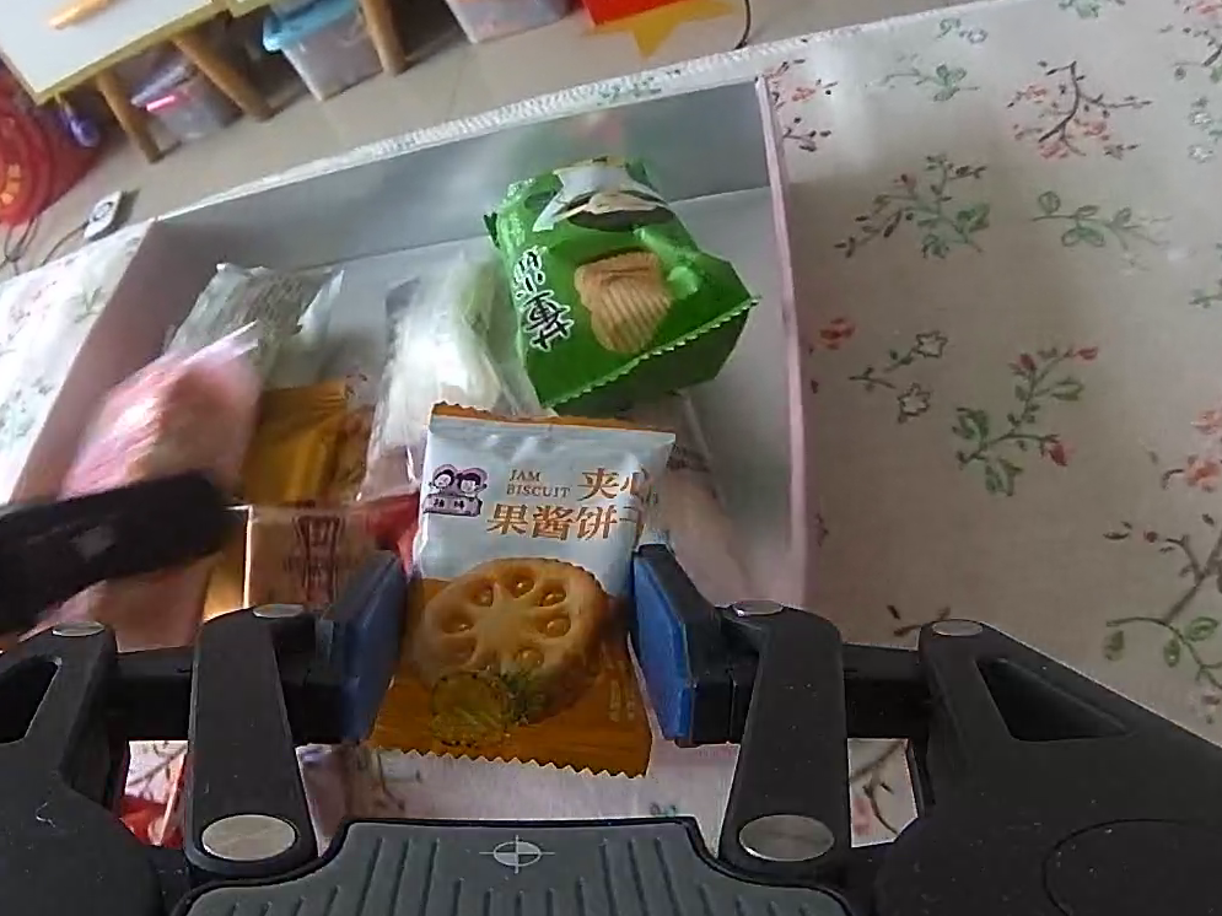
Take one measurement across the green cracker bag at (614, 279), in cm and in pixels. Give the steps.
Actual size ~ 4.9 cm
Opposite edges: (514, 309), (708, 253)
Size in the image = sqrt((708 - 514)**2 + (309 - 253)**2) = 202 px
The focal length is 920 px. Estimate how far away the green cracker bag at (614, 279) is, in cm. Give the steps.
Distance from the camera = focal length * actual size / size in the image = 920 * 4.9 / 202 = 22.3 cm
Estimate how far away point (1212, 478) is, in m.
0.178
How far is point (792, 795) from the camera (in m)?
0.062
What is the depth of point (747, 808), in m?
0.061
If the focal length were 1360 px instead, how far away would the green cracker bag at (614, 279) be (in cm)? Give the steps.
Distance from the camera = focal length * actual size / size in the image = 1360 * 4.9 / 202 = 33.0 cm
